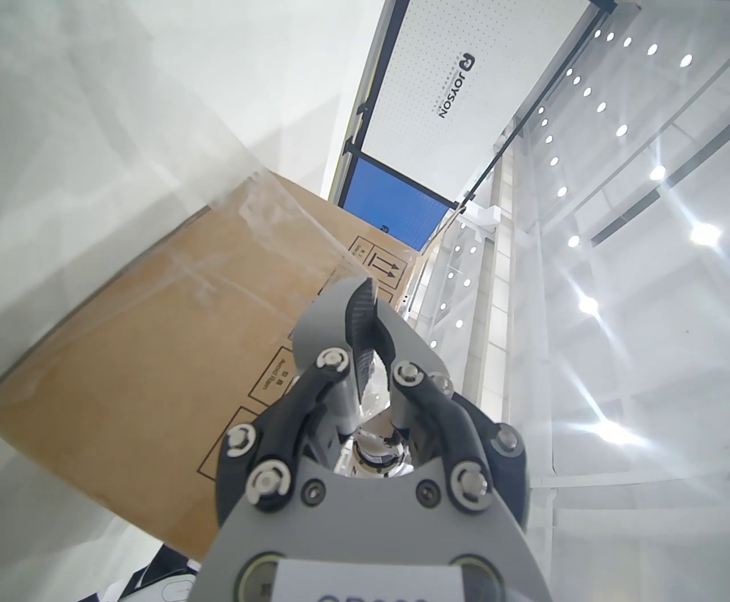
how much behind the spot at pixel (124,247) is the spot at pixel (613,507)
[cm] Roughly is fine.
271 centimetres
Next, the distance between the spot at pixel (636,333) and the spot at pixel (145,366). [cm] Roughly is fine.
491 centimetres
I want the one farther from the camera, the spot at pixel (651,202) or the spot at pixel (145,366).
The spot at pixel (651,202)
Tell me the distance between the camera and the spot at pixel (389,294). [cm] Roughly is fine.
21 centimetres
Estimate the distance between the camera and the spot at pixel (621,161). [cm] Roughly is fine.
417 centimetres
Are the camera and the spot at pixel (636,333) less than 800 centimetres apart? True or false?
True
